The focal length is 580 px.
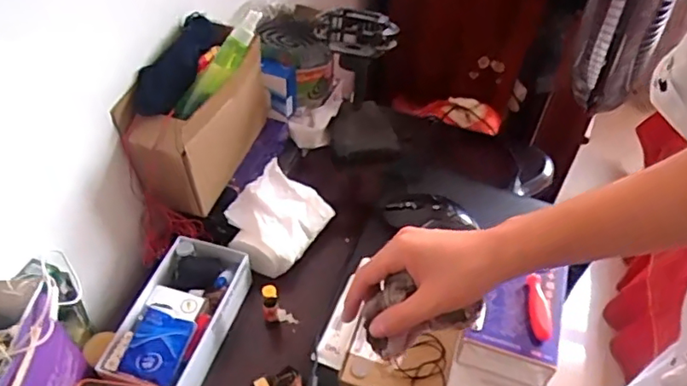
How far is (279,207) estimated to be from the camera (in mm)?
750

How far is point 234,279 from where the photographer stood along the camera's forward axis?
68.2 centimetres

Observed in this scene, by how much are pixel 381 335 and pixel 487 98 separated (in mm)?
1052

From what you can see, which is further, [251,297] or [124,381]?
[251,297]

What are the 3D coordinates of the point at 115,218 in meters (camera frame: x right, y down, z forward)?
(-0.271, 0.030, 0.690)

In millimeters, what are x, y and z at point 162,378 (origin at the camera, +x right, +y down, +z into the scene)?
(-187, 192, 597)

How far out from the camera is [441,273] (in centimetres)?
43.7

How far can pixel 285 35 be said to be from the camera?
88.8 cm

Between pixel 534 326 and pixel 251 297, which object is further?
pixel 251 297

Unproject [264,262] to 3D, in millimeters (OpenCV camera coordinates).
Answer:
(-100, 87, 734)

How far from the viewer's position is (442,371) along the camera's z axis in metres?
0.618

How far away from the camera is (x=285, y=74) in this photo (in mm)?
822

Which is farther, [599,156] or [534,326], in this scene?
[599,156]

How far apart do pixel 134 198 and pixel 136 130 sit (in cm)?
9.5

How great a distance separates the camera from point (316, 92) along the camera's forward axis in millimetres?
901

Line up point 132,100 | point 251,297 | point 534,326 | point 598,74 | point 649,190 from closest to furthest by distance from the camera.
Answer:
point 649,190 < point 534,326 < point 132,100 < point 251,297 < point 598,74

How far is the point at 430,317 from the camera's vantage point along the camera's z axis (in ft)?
1.467

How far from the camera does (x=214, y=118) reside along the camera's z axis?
2.240ft

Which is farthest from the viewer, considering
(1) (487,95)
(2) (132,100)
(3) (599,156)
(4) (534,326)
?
(3) (599,156)

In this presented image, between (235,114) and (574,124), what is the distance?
35.04 inches

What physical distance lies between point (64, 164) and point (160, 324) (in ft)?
1.784

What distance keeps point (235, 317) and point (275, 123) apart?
29.0cm

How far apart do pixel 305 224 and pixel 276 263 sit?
0.066 meters
